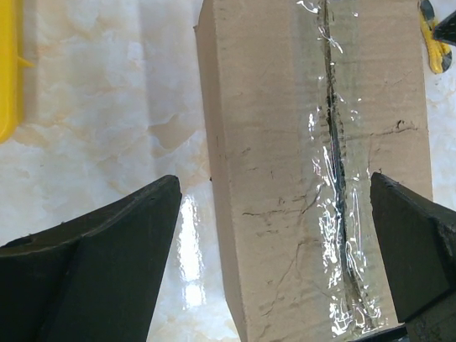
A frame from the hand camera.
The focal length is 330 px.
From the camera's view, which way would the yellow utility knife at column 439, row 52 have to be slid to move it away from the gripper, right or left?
right

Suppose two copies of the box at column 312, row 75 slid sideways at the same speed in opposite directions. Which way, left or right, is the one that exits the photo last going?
left

